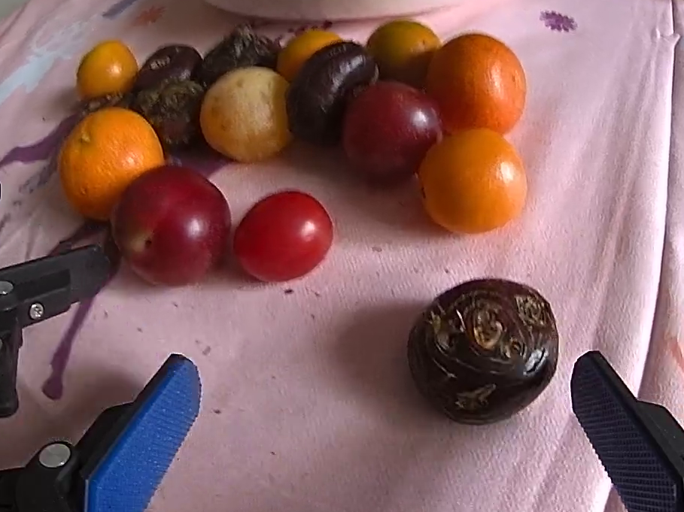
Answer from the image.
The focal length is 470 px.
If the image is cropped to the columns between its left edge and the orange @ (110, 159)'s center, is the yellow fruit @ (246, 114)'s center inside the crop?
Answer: no
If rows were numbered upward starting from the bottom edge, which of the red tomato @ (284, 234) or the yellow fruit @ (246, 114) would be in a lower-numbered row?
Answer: the red tomato
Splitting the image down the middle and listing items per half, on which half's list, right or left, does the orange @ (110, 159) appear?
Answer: left
